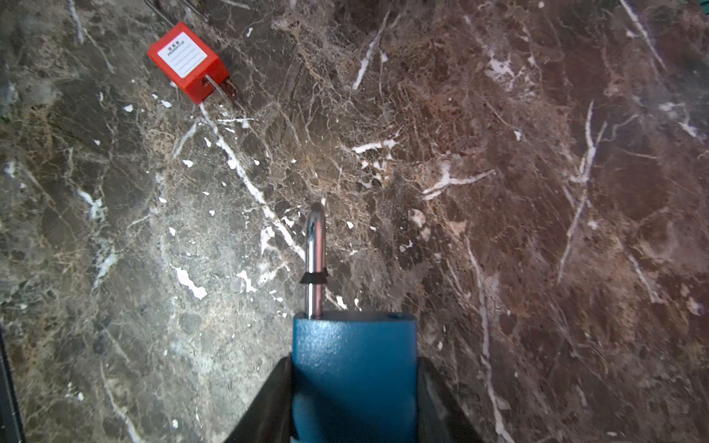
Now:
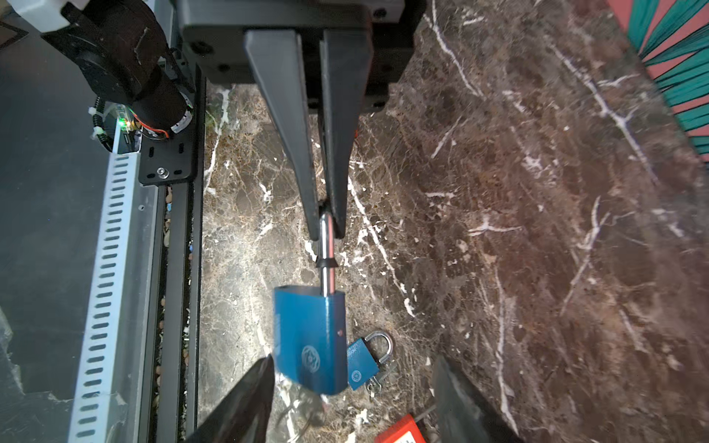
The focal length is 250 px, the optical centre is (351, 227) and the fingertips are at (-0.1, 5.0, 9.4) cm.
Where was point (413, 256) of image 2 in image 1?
[348, 251]
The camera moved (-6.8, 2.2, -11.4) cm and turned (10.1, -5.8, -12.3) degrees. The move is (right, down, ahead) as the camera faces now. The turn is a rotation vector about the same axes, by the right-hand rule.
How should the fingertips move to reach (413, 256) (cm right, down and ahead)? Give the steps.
Match in image 1: (348, 251)
Lens distortion: small
Corrected for the turn = (348, 251) rotated by (-10.1, 5.8, 12.3) degrees = (363, 298)
Shift in x = 363 - 413 = -50 px
Pixels from centre = 363 - 351 = 12 px
Depth = (focal length · move right - pixels from centre · move ahead) / shift = (250 · (-6.8) - 12 · (-11.4)) / (-50) = (-1700 - (-136.8)) / (-50) = -1563.2 / (-50) = 31.3 cm
Right of the camera ≈ 7.7 cm
Down from the camera ≈ 3.3 cm
From the fingertips = (right, down, depth) - fingertips = (7.7, 3.3, 31.3) - (-0.1, 5.0, 9.4) = (7.8, -1.7, 21.9) cm
Would closing now pinch that exact spot? no
